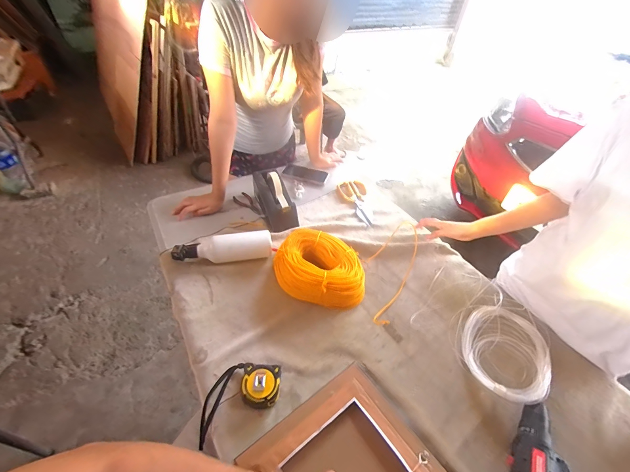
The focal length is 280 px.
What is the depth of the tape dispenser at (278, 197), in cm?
83.0
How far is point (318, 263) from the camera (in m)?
0.630
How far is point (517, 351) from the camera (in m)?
0.551
